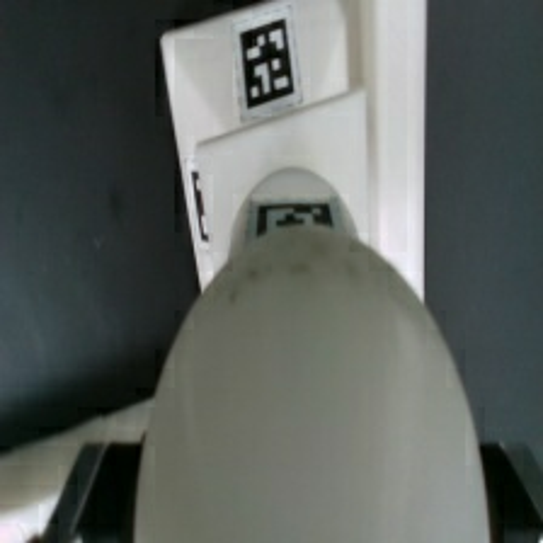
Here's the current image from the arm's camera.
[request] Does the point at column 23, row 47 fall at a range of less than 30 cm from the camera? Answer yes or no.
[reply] yes
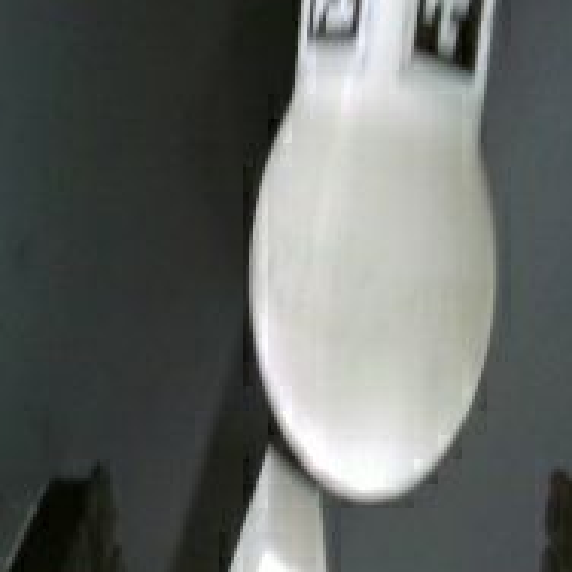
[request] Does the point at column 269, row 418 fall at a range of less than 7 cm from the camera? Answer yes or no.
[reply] no
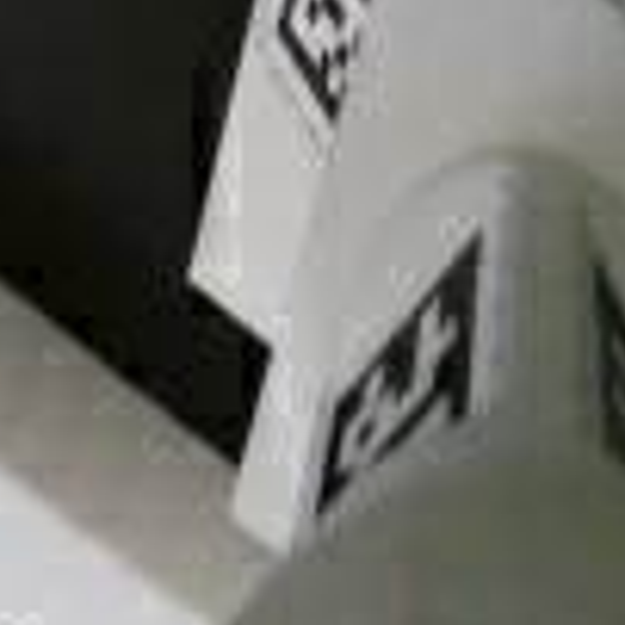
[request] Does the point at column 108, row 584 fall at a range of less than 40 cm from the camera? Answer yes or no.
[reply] yes
